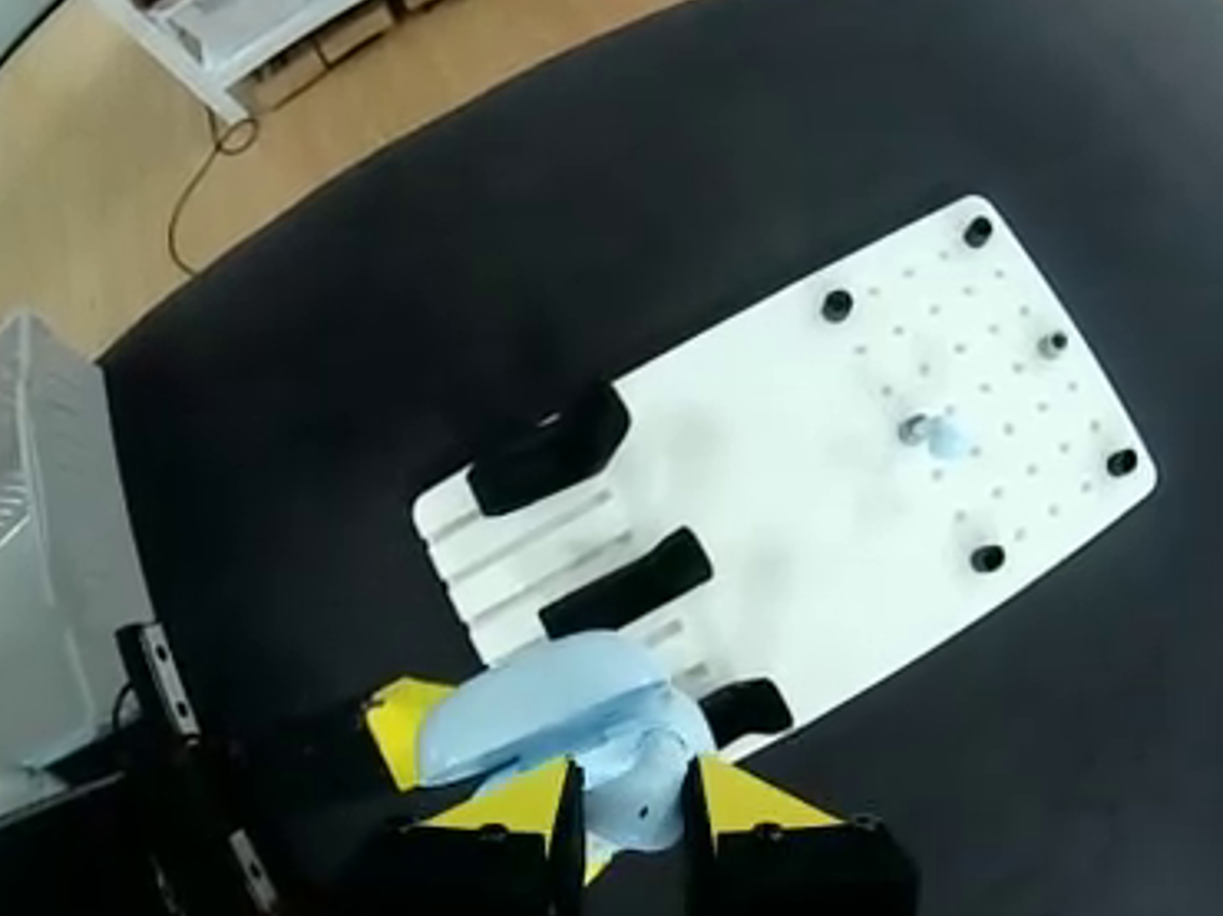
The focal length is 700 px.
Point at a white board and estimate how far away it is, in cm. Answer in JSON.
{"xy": [841, 534], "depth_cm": 26.9}
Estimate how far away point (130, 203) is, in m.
1.265
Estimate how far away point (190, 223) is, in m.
1.226
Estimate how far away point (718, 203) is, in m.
0.297
